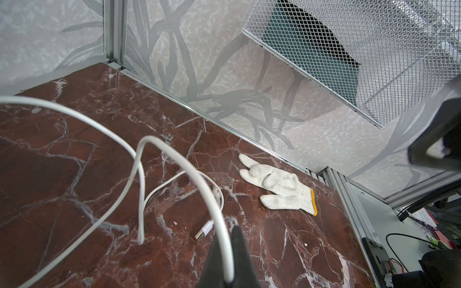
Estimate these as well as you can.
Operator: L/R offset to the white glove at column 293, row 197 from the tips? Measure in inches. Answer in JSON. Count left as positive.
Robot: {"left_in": -5.8}
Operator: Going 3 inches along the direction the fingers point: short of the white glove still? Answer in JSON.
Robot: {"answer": true}
